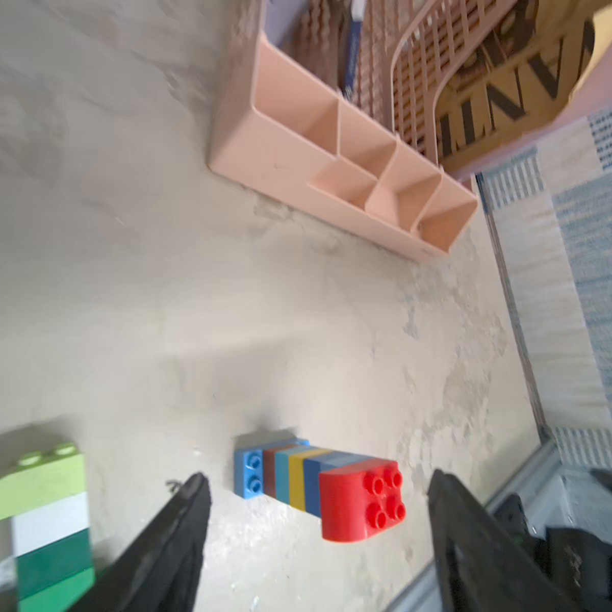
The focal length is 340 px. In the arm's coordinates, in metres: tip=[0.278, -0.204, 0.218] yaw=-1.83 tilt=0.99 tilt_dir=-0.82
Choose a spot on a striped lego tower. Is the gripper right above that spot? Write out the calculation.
Striped lego tower: at (337, 485)
Where the gripper would land: (148, 447)
Gap right in the picture: about 0.070 m
Gap up in the picture: about -0.015 m
Picture right, in the arm's axes = (cos(yaw), sin(yaw)) = (cos(-1.83), sin(-1.83)) = (-0.256, -0.967)
Picture up, in the arm's axes = (-sin(yaw), cos(yaw)) = (0.967, -0.256)
Move = gap right * picture right + gap up * picture up = 0.070 * (-0.256, -0.967) + (-0.015) * (0.967, -0.256) = (-0.032, -0.064) m
New position = tip + move = (0.278, -0.204) + (-0.032, -0.064) = (0.246, -0.268) m
Distance to move = sqrt((-0.032)^2 + (-0.064)^2) = 0.072 m
Lined up (within 0.02 m)? 0.072 >= 0.02, so no
